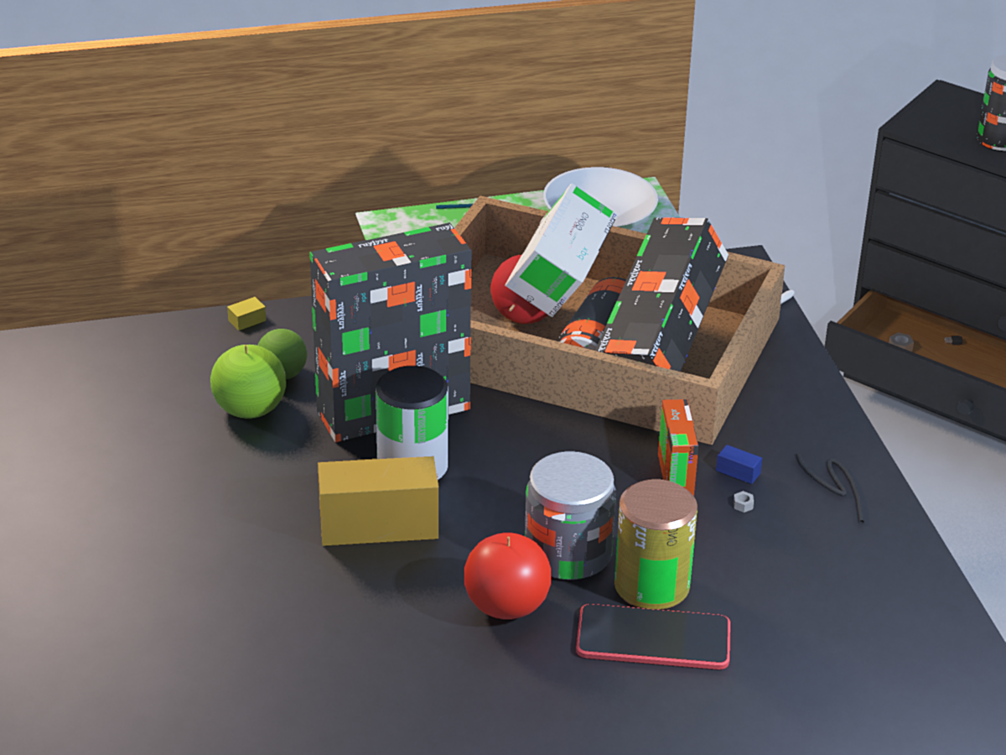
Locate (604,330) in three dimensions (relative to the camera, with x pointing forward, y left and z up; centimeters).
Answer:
(222.5, -11.0, 5.1)

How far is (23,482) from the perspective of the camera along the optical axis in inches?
83.97

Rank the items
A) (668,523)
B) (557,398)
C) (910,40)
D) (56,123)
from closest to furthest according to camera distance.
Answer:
(668,523)
(557,398)
(56,123)
(910,40)

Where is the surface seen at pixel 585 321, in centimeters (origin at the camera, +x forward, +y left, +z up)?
(225.4, -9.1, 6.1)

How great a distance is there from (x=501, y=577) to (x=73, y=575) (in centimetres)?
43.1

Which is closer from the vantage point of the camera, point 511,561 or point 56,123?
point 511,561

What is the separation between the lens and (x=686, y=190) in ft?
14.426

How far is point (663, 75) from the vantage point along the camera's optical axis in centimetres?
276.7

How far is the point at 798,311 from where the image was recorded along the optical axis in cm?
241.2

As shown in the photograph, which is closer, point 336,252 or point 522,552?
point 522,552

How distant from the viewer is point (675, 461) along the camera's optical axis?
209.4 centimetres

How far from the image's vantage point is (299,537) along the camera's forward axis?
2.070m

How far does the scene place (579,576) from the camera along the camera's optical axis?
2017 mm

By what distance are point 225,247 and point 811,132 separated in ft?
7.095

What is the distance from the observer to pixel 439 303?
2.145 meters

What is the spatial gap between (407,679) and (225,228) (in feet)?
3.312

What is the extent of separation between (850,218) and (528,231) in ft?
6.556
